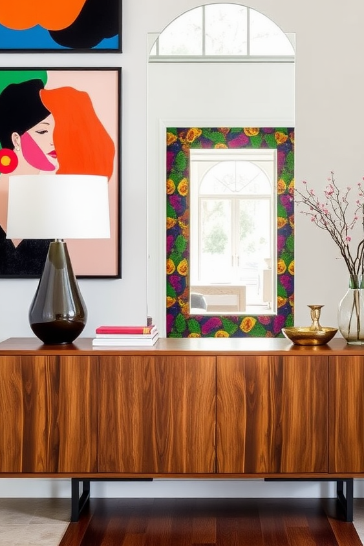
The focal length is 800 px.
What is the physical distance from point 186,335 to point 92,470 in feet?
6.33

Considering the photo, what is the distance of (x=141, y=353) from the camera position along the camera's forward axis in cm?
339

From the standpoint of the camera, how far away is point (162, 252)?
17.4 ft

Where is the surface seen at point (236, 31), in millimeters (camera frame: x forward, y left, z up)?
(4648, -317, 1410)

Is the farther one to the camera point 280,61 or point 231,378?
point 280,61

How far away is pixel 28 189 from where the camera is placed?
11.1 feet

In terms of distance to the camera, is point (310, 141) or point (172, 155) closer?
point (310, 141)

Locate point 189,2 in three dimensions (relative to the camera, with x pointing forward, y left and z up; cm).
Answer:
(376, -4, 128)

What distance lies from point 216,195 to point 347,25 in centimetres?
179

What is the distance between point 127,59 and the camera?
379 cm

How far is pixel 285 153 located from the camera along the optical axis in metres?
5.33

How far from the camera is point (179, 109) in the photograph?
5.18 meters

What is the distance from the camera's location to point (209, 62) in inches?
197

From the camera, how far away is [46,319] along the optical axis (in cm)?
348

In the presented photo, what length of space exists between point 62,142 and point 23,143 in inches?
7.1

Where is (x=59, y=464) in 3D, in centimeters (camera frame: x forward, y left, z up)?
(344, 51, -81)

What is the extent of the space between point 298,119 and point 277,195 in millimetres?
1559

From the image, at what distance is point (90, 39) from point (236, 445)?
1.97 metres

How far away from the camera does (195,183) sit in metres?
5.33

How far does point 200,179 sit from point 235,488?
222cm
